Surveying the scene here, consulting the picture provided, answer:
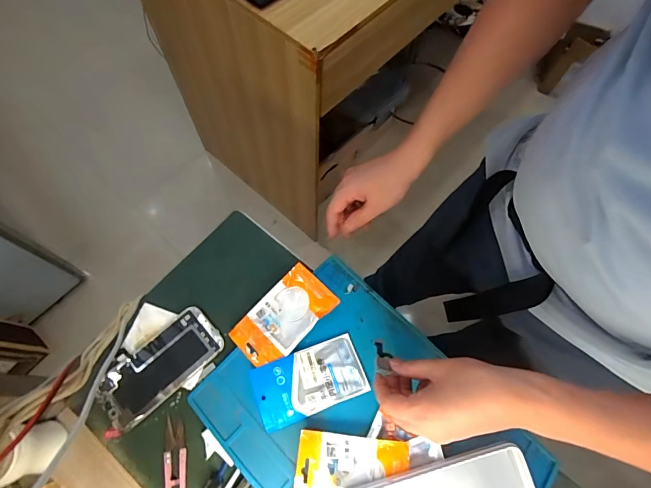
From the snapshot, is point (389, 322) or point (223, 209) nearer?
point (389, 322)

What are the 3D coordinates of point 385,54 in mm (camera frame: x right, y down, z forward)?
(130, -409, 812)

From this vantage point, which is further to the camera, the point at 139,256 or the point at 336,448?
the point at 139,256

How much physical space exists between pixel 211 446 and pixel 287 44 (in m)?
0.630

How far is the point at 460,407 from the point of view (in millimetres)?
326

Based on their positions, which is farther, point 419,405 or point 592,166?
point 419,405

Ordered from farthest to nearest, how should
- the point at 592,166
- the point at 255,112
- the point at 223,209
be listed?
the point at 223,209 > the point at 255,112 > the point at 592,166

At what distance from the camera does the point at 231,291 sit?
1.595 feet

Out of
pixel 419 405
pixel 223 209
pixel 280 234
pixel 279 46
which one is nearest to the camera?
pixel 419 405

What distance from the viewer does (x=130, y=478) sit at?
0.403 m

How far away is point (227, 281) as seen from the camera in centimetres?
49.1

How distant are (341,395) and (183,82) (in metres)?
0.975

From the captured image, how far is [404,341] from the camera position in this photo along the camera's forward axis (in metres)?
0.456

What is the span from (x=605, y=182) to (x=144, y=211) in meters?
1.480

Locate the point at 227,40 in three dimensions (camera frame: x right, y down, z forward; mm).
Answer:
(-208, -433, 800)

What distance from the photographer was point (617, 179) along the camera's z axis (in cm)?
26.1

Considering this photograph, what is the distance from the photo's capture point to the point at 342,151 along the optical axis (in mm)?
1268

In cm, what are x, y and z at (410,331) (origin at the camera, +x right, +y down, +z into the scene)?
(10.5, 10.8, 46.4)

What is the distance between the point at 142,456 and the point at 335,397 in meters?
0.218

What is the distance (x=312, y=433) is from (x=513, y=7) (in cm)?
46.6

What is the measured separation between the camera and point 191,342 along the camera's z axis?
457 millimetres

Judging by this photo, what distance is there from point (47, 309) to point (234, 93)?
0.898 m

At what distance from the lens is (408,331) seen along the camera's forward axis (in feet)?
1.524
